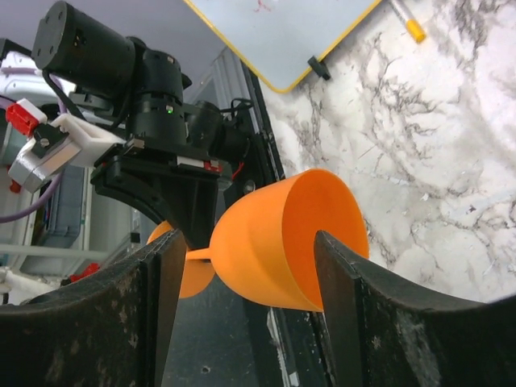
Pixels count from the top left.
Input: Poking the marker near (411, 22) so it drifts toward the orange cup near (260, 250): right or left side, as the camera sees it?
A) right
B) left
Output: A) right
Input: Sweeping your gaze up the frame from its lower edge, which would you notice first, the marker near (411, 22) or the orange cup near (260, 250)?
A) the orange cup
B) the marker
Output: A) the orange cup
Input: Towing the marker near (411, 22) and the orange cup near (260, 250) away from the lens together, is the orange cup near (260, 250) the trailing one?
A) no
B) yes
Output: B) yes
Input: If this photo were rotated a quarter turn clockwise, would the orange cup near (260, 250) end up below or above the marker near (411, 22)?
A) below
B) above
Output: B) above
